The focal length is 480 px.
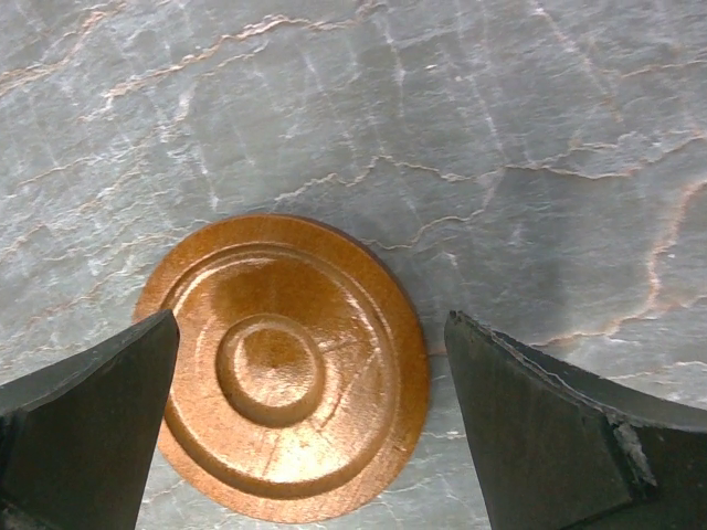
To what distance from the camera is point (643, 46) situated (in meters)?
0.14

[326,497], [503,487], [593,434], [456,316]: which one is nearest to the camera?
[593,434]

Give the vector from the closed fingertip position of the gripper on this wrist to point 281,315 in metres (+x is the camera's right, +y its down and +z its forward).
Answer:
(-0.011, 0.000, 0.013)

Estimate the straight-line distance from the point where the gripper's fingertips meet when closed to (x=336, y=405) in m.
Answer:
0.03

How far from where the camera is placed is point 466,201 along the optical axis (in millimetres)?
155

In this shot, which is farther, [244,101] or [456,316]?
[244,101]

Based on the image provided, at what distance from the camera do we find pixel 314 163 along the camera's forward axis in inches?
6.40

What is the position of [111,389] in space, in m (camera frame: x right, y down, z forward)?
(-0.051, 0.026, 0.097)

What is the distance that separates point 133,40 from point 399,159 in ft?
0.36

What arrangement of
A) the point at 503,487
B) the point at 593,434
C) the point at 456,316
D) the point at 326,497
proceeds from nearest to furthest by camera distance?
the point at 593,434 → the point at 503,487 → the point at 456,316 → the point at 326,497

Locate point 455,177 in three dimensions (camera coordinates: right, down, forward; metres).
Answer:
(0.032, -0.028, 0.155)

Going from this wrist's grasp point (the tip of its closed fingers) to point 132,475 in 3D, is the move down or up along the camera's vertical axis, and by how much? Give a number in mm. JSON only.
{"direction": "down", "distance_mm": 33}

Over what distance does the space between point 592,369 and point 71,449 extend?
14.4cm

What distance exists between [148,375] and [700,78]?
17.1 cm

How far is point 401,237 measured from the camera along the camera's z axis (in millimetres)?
160

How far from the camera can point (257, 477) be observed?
0.17m

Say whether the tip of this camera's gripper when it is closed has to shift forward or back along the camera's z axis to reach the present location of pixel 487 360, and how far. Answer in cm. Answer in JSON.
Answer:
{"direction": "back", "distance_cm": 3.3}

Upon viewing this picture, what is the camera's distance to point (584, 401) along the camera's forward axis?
0.08 m

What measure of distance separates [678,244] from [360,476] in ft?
0.40

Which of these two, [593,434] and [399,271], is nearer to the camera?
[593,434]

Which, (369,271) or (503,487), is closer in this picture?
(503,487)

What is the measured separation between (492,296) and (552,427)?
74 mm

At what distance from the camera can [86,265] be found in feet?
0.60

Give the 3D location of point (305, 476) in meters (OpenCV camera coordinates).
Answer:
(-0.017, 0.074, 0.165)

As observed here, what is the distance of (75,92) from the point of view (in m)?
0.18

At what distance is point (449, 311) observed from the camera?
0.523 ft

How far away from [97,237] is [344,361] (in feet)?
0.36
